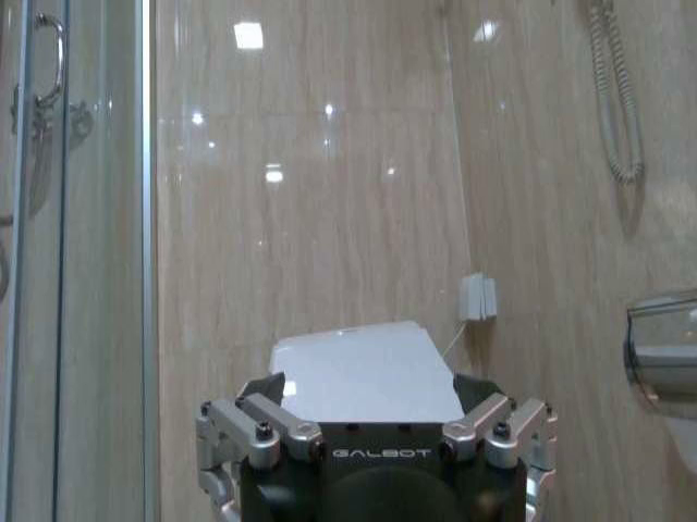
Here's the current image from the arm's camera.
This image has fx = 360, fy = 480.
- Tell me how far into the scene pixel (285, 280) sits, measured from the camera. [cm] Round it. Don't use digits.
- One hundred seventeen centimetres
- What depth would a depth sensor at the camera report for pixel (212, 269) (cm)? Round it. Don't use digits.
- One hundred fourteen centimetres
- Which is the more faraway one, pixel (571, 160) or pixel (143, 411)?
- Pixel (143, 411)
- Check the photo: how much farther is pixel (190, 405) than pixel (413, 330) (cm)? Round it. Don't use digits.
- Eighteen centimetres
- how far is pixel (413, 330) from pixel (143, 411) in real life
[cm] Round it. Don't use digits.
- Eighty-one centimetres
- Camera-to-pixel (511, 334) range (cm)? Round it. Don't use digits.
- One hundred three centimetres
